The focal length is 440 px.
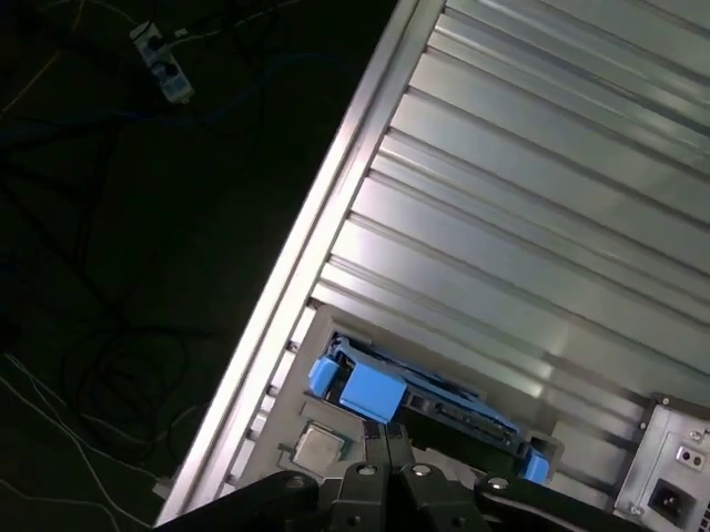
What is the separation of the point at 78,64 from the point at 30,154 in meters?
0.275

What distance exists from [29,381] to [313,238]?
1207mm

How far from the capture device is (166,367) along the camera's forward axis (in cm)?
117.7

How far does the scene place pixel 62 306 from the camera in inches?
46.02

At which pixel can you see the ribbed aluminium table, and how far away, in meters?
(521, 222), 0.372 meters

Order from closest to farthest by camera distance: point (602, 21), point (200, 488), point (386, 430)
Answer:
point (386, 430)
point (200, 488)
point (602, 21)

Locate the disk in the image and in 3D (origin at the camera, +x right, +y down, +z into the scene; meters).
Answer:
[427,405], at (0.035, 0.064, 0.211)

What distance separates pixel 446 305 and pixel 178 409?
1.040 m

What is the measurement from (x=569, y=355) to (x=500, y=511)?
0.305 metres

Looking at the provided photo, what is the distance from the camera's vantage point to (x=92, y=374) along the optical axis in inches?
46.13

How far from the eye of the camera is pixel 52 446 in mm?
1172

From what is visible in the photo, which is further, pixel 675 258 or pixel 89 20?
pixel 89 20

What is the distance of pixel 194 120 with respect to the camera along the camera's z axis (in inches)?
47.07

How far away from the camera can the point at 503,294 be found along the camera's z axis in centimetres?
36.9

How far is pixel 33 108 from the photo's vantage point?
46.10 inches

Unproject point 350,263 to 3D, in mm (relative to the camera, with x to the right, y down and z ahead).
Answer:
(-4, -7, 368)

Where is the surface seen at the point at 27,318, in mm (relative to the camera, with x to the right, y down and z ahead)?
(-882, 127, 1166)

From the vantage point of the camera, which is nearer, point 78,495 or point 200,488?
point 200,488

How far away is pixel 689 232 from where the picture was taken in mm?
375
